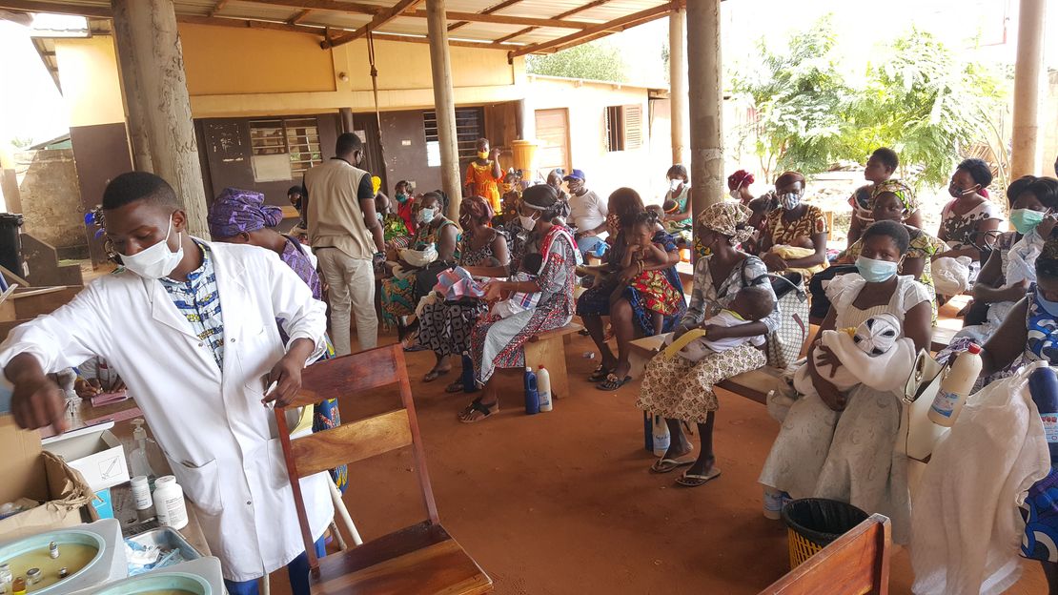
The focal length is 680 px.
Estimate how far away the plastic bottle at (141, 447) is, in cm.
236.3
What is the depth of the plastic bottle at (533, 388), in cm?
495.3
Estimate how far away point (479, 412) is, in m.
5.020
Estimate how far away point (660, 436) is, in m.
4.141
